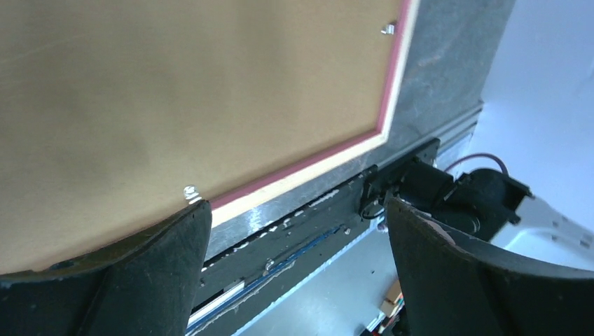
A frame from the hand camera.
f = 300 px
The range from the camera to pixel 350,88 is 27.0cm.
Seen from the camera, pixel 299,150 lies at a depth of 26.2cm.
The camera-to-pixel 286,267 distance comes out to 33.3cm.
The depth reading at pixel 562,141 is 54.8cm.
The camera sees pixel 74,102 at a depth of 13.5cm.
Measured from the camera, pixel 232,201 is 22.1cm away.
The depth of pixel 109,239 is 17.8cm.
